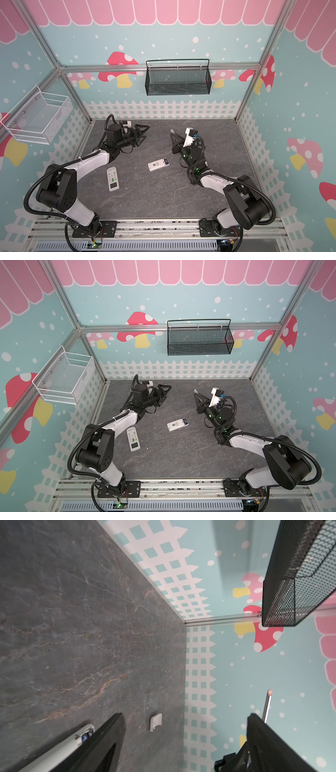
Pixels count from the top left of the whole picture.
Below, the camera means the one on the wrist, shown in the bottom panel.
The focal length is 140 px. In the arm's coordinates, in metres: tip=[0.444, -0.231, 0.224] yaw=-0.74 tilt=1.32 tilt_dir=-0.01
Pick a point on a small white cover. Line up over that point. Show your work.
Small white cover: at (156, 722)
Spot straight below the gripper: (4, 706)
Offset right in the image ≈ 0.330 m
Offset up in the image ≈ -0.095 m
Image right, in the arm's axes = (cos(yaw), sin(yaw)) = (cos(-0.74), sin(-0.74)) = (0.738, -0.674)
Image up, in the arm's axes = (-sin(yaw), cos(yaw)) = (0.674, 0.738)
Move = offset right × image right + offset up × image up = 0.330 × (0.738, -0.674) + (-0.095) × (0.674, 0.738) = (0.180, -0.293) m
New position = tip + move = (0.444, -0.231) + (0.180, -0.293) = (0.624, -0.524) m
Distance to move = √(0.180² + (-0.293)²) = 0.344 m
Lined up before moving (within 0.02 m)? 0.344 ≥ 0.02, so no
